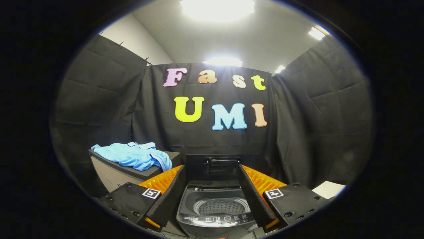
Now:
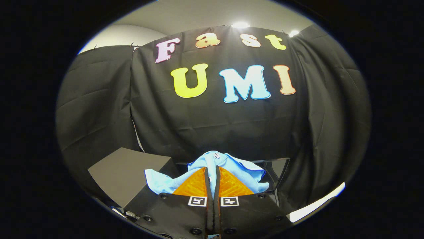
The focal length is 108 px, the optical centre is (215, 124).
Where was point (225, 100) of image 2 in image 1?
[213, 128]
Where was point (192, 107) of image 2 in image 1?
[186, 129]
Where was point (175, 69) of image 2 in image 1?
[178, 96]
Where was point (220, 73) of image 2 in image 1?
[212, 107]
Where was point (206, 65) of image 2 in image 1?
[203, 98]
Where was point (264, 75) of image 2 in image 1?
[243, 111]
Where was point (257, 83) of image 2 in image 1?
[238, 117]
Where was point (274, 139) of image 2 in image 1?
[249, 160]
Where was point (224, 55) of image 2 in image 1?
[218, 93]
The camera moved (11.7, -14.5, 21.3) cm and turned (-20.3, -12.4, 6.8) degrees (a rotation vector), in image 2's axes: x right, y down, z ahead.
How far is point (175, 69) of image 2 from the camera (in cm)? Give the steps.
Same point in image 1: (178, 96)
Lens distortion: too large to triangulate
Depth by eye ≈ 80.0 cm
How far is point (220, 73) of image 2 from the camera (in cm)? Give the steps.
Same point in image 1: (212, 107)
Lens distortion: too large to triangulate
Depth by eye ≈ 75.9 cm
